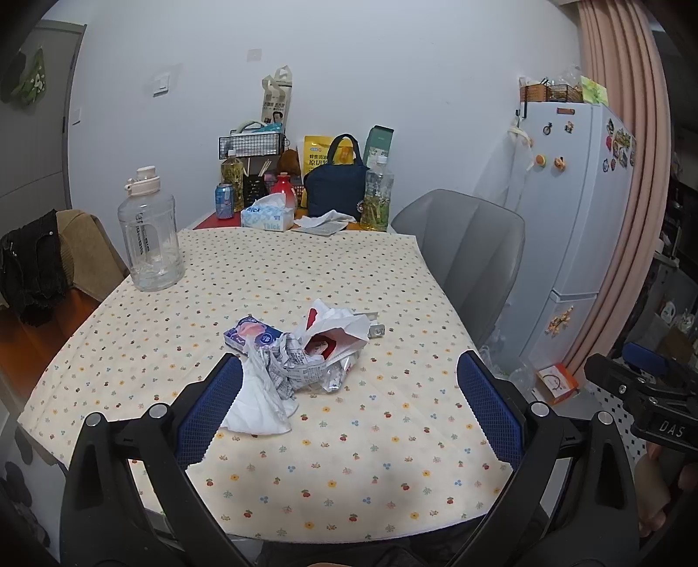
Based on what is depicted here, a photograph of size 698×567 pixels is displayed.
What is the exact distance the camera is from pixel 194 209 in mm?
1113

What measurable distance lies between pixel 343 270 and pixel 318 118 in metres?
0.818

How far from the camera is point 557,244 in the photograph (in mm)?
895

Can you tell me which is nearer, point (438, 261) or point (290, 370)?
point (290, 370)

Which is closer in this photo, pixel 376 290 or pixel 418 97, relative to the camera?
pixel 376 290

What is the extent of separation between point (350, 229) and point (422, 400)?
0.629 m

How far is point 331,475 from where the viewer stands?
0.197 meters

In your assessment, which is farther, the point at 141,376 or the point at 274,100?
the point at 274,100

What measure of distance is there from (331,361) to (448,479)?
0.582 ft

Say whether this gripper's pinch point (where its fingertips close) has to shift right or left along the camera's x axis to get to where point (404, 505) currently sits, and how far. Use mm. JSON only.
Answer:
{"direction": "right", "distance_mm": 50}

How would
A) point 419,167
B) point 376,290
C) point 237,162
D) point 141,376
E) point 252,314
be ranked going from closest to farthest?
point 141,376
point 252,314
point 376,290
point 237,162
point 419,167

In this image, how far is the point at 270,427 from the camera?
22.2 centimetres

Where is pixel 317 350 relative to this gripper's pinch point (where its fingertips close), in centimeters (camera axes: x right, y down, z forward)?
(-3.3, 4.0, 14.7)

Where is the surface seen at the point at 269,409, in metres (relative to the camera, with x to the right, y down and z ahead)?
(-0.077, 0.126, 0.232)

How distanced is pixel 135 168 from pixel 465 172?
1.685 metres

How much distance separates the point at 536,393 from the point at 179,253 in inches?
64.43

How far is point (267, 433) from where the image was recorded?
218 mm

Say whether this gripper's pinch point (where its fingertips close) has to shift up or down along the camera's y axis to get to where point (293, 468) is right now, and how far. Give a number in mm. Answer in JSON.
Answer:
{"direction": "down", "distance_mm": 140}

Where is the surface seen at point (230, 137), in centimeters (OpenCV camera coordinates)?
(-47.0, -56.2, 88.2)

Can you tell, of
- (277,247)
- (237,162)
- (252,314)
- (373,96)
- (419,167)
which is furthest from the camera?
(419,167)

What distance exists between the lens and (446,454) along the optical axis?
0.220m

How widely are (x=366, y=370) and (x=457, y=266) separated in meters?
0.601

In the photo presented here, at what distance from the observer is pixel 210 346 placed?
0.324 meters

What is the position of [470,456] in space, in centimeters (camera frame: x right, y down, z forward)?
(12.7, 18.5, 21.4)

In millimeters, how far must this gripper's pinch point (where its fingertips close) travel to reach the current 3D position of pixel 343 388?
189

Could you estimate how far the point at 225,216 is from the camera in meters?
0.819

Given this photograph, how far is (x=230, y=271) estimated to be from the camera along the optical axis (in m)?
0.511
